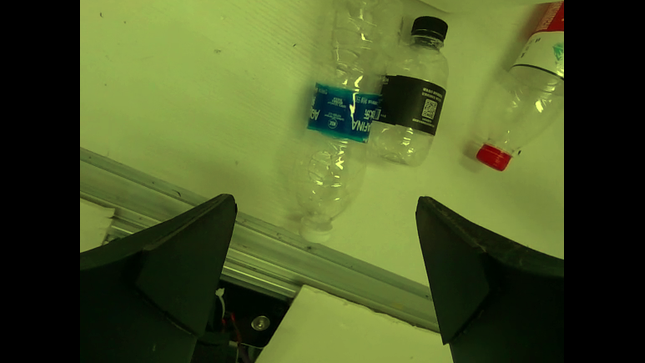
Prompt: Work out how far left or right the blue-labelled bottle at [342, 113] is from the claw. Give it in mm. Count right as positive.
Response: 10

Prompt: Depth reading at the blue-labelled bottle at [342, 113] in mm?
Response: 272

